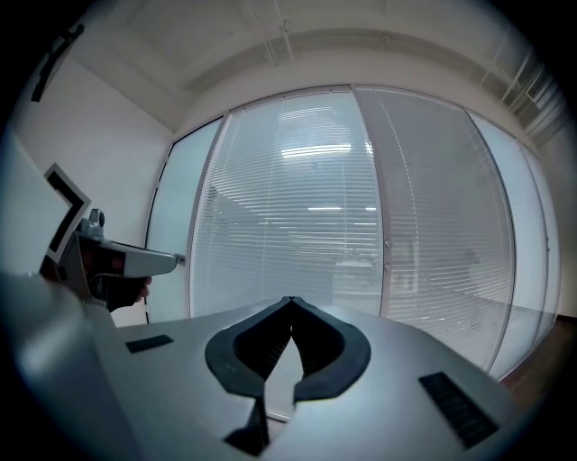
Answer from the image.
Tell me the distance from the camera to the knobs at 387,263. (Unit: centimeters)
44.7
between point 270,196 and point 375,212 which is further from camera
point 270,196
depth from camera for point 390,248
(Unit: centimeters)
45.3
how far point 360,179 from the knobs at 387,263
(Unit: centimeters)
36.4
